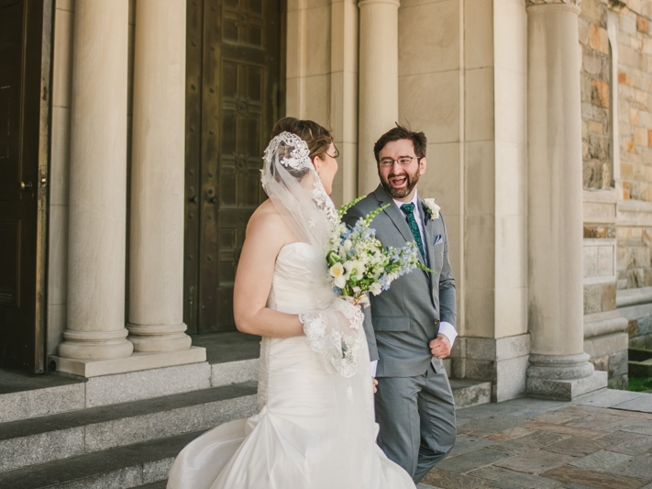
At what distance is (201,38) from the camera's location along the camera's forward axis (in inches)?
252

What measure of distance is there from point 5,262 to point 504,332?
4.11 metres

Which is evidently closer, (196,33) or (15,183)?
(15,183)

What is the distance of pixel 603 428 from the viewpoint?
17.4 feet

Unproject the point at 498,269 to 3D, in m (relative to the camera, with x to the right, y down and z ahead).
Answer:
(1.52, 0.22, 6.22)

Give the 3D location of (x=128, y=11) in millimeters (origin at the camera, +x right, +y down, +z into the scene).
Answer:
(-1454, -1718, 5263)

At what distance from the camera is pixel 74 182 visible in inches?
182

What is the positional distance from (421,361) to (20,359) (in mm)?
2936

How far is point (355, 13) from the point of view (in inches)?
260

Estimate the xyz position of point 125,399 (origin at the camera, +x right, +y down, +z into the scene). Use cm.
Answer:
(-130, 100, 460)

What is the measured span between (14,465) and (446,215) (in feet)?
13.2

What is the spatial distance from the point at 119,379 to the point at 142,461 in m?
0.85

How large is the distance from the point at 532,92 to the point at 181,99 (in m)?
3.39

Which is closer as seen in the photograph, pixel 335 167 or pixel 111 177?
pixel 335 167

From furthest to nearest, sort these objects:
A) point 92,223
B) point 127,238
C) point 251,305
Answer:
point 127,238
point 92,223
point 251,305

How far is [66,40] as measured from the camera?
481 centimetres

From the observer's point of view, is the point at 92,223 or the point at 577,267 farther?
the point at 577,267

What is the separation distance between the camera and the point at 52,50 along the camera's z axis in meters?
4.71

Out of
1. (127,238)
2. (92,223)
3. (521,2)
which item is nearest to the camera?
(92,223)

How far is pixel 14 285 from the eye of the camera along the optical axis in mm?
4851

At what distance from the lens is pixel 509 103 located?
6388mm

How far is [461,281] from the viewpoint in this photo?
632 centimetres

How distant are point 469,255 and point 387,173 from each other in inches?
122
